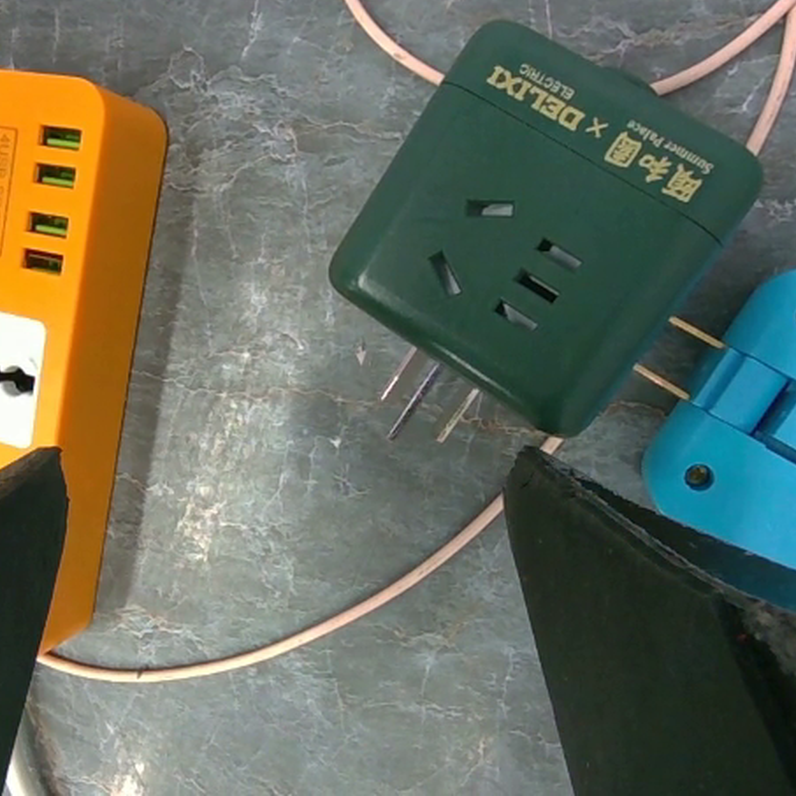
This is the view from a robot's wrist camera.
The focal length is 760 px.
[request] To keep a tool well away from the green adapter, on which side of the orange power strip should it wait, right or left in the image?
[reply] left
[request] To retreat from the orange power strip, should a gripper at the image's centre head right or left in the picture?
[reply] right
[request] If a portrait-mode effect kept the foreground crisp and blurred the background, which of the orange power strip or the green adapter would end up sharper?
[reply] the green adapter
